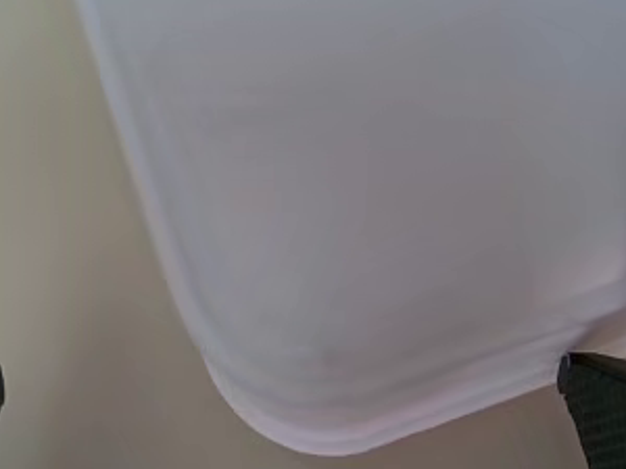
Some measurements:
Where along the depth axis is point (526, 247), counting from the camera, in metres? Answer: It's roughly 0.10 m from the lens.
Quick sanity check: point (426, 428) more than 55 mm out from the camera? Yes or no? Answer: yes
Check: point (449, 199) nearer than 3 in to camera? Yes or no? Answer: no
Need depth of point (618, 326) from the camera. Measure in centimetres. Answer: About 10 cm from the camera.
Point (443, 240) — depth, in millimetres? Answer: 92 mm, roughly.
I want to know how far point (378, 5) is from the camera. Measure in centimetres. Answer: Depth: 11 cm.
